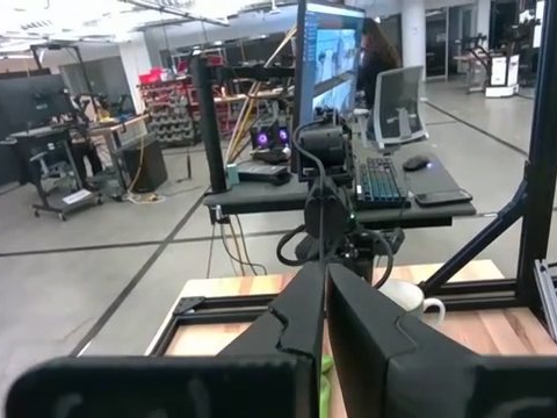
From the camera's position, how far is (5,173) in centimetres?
463.4

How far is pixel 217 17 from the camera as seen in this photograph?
4885mm

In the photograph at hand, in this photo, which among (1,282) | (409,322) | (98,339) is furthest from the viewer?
(1,282)

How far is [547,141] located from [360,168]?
860mm

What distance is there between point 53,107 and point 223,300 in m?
4.488

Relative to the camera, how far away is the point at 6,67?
448.5 centimetres

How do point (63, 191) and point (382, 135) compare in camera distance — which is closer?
point (382, 135)

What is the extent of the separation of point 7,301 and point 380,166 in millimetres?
2632

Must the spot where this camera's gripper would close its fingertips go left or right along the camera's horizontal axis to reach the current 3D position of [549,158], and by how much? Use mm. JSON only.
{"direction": "right", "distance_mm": 427}

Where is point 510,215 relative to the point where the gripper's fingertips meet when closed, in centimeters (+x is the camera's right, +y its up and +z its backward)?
(40.1, 0.9, -54.7)

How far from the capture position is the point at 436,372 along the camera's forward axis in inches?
1.64

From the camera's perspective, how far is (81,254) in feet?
10.312

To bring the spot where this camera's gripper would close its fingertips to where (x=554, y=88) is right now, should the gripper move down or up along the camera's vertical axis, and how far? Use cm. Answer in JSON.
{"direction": "up", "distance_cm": 20.2}

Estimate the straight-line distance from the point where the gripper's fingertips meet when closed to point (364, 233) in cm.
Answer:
51.6

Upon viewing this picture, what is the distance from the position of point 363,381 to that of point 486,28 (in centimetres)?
615.1

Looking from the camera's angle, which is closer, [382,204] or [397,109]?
[382,204]

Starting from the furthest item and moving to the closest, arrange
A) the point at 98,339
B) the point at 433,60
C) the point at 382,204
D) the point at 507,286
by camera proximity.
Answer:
the point at 433,60, the point at 98,339, the point at 382,204, the point at 507,286

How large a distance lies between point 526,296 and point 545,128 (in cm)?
32.3

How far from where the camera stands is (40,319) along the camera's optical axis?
7.620ft

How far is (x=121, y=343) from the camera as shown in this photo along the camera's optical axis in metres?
2.013

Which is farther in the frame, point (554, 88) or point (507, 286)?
point (507, 286)

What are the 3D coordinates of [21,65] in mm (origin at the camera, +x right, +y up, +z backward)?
(-3075, 1717, -4564)

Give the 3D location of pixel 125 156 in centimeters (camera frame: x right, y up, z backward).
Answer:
(-170.9, 59.3, -426.5)

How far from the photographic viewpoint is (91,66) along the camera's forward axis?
4899 millimetres

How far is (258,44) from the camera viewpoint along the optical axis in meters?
4.966

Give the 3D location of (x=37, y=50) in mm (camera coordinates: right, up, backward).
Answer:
(-2870, 1891, -4543)

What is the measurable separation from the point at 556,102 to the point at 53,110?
4946 mm
